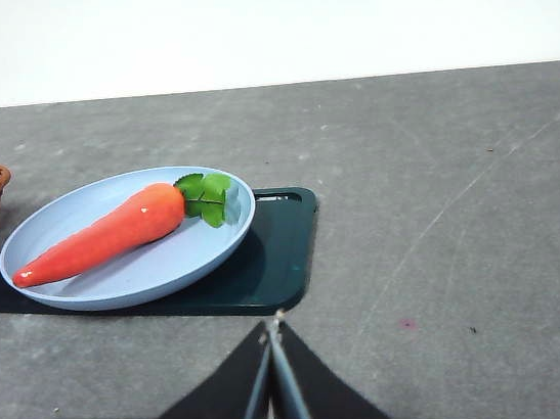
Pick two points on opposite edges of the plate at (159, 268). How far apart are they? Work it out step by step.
Physical size ≈ 18.7 cm
Edge pixels: (3, 278), (254, 201)
Apparent size = √((254 − 3)² + (278 − 201)²) = 263 px
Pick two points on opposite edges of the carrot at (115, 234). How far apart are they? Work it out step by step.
Physical size ≈ 13.1 cm
Edge pixels: (31, 285), (183, 194)
Apparent size = √((183 − 31)² + (285 − 194)²) = 177 px
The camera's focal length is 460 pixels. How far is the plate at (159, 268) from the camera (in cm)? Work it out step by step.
Depth = focal length × physical size / apparent size = 460 × 18.7 / 263 = 32.7 cm
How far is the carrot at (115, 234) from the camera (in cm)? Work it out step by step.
Depth = focal length × physical size / apparent size = 460 × 13.1 / 177 = 34.0 cm
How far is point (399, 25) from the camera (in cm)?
66.3
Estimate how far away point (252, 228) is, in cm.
39.1
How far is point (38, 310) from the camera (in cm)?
34.0
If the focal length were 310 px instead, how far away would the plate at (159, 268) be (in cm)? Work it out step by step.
Depth = focal length × physical size / apparent size = 310 × 18.7 / 263 = 22.0 cm
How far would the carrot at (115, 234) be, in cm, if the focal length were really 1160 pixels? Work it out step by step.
Depth = focal length × physical size / apparent size = 1160 × 13.1 / 177 = 85.9 cm
